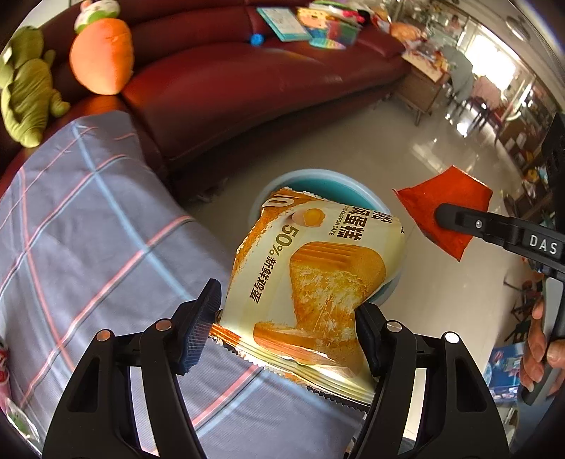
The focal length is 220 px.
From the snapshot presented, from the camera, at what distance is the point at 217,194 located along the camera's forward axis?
785mm

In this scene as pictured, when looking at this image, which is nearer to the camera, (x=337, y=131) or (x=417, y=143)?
(x=337, y=131)

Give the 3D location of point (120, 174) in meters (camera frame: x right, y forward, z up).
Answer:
(-0.196, 0.217, 0.069)

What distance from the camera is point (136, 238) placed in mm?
187

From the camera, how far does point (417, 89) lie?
1139 millimetres

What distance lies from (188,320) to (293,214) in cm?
6.9

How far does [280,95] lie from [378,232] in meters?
0.59

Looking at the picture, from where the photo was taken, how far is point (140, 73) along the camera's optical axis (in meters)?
0.50

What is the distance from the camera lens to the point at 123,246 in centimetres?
18.1

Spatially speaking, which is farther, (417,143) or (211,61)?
(417,143)

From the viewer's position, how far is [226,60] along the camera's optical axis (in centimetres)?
54.1

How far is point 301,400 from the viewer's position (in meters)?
0.14

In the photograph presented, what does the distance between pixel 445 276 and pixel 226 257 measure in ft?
3.36

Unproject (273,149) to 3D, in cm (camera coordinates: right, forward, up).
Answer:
(-1.1, 75.5, 29.1)

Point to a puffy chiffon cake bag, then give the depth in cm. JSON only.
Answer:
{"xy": [317, 279], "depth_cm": 8.8}

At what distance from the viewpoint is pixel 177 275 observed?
0.584ft

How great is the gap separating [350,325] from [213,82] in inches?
24.27

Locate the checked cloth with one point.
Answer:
(87, 230)

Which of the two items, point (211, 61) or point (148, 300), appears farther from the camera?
point (211, 61)
